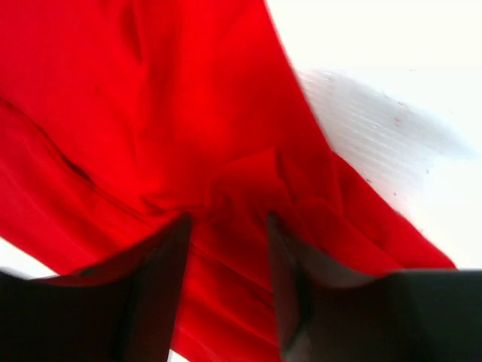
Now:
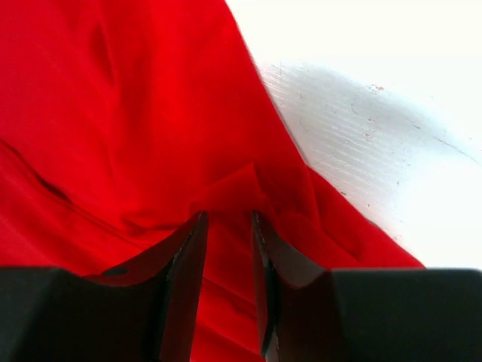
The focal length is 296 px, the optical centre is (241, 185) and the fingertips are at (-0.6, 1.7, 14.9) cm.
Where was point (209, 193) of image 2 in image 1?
[231, 176]
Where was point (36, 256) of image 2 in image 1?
[58, 234]
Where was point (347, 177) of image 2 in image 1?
[373, 164]
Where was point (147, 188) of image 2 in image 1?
[169, 169]
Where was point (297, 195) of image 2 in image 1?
[320, 180]
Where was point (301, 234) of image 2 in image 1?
[323, 221]
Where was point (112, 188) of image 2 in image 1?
[135, 168]
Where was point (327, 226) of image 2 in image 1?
[350, 213]
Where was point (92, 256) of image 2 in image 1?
[111, 236]
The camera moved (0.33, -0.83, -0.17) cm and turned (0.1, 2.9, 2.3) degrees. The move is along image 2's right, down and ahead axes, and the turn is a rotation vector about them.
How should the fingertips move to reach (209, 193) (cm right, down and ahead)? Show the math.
In image 1: (231, 176)
Lens distortion: small
Without the rotation = (231, 176) rotated by (-0.1, -2.9, -2.3) degrees = (216, 177)
Disparity in y = 177 − 193 = -16 px
Pixels from centre = 177 − 185 = -8 px
Depth = (focal length × move down − pixels from centre × move ahead) / disparity = (296 × (-0.83) − (-8) × (-0.17)) / (-16) = (-245.68 − 1.36) / (-16) = -247.04 / (-16) = 15.4 cm
Right of the camera = (x − centre x) × depth / focal length = (209 − 241) × 15.4 / 296 = -1.7 cm
Down from the camera = (y − centre y) × depth / focal length = (193 − 185) × 15.4 / 296 = 0.4 cm
Offset = (right, down, depth) − fingertips = (-1.7, 0.4, 15.4) − (-0.6, 1.7, 14.9) = (-1.1, -1.3, 0.5) cm
Between the fingers? maybe
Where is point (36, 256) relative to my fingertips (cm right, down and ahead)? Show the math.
In image 1: (58, 234)
Lens distortion: small
Without the rotation = (58, 234) rotated by (-0.1, -2.9, -2.3) degrees = (39, 244)
Disparity in y = 244 − 256 = -12 px
Pixels from centre = 244 − 185 = 59 px
Depth = (focal length × move down − pixels from centre × move ahead) / disparity = (296 × (-0.83) − 59 × (-0.17)) / (-12) = (-245.68 − (-10.03)) / (-12) = -235.65 / (-12) = 19.6 cm
Right of the camera ≈ -13.7 cm
Down from the camera ≈ 4.8 cm
Offset = (right, down, depth) − fingertips = (-13.7, 4.8, 19.6) − (-0.6, 1.7, 14.9) = (-13.1, 3.1, 4.7) cm
Between the fingers? no
